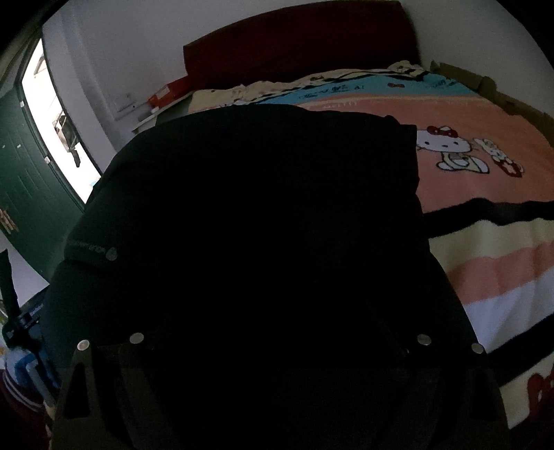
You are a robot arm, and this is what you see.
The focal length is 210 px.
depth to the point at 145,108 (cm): 102.6
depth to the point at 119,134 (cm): 89.3
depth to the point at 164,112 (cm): 101.2
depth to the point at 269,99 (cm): 80.8
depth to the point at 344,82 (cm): 72.2
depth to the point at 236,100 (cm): 98.8
